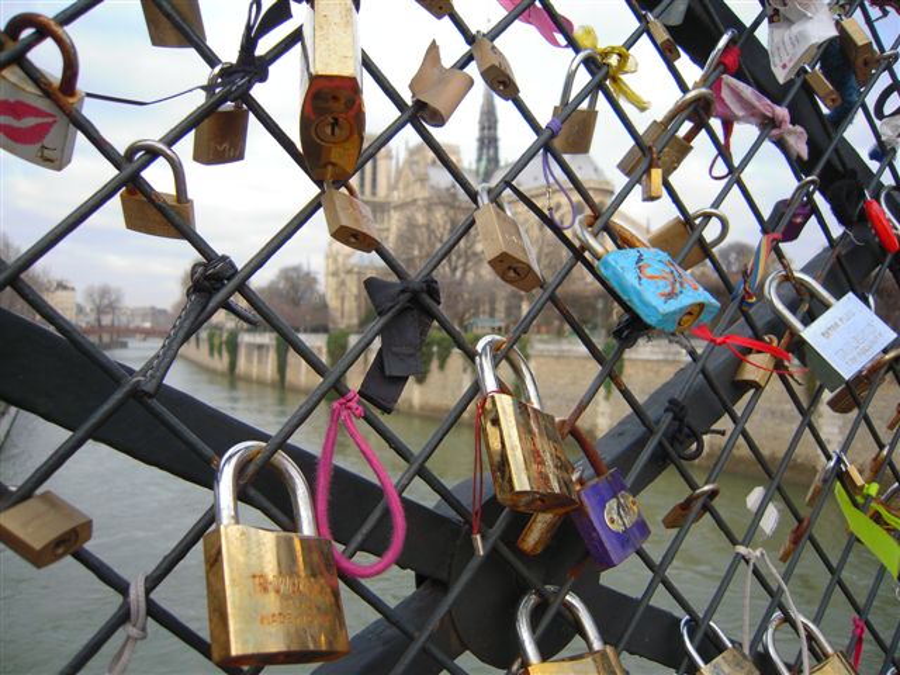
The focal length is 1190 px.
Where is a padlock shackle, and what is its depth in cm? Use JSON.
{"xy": [286, 474], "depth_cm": 39.7}
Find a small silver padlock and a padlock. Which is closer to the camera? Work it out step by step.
Small silver padlock: at (833, 331), depth ≈ 54.4 cm
Padlock: at (270, 577), depth ≈ 35.4 cm
Depths: 35.4 < 54.4
Closer: padlock
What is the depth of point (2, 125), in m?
0.350
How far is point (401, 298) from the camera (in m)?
0.431
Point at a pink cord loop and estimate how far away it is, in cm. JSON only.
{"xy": [384, 480], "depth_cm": 40.7}
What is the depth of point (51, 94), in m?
0.359
